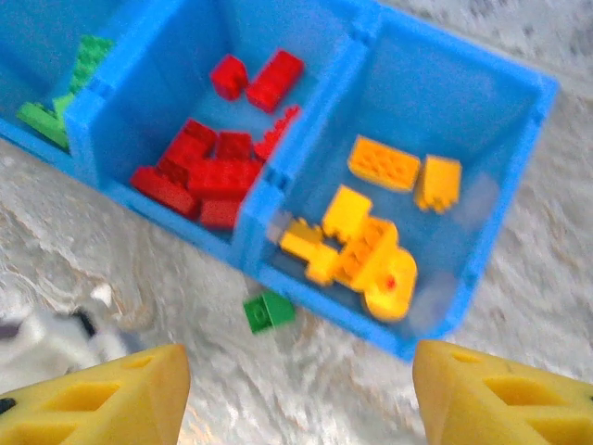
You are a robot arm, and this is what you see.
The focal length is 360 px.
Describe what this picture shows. Toy bricks are sorted by colour into blue bins on a marbled grey surface, with one green brick lying outside and yellow gripper fingers at the bottom.
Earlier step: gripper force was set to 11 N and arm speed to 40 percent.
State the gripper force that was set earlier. The gripper force was set to 11 N.
Where along the depth axis is the tray at (509, 185), counting from the camera? Measure in millimetres. Approximately 253 millimeters
Depth reading at the spot at pixel (524, 222)? Measure in millimetres. Approximately 362 millimeters
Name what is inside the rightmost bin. Yellow-orange toy bricks
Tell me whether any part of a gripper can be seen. Yes, it can
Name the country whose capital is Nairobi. Nairobi is the capital of Kenya.
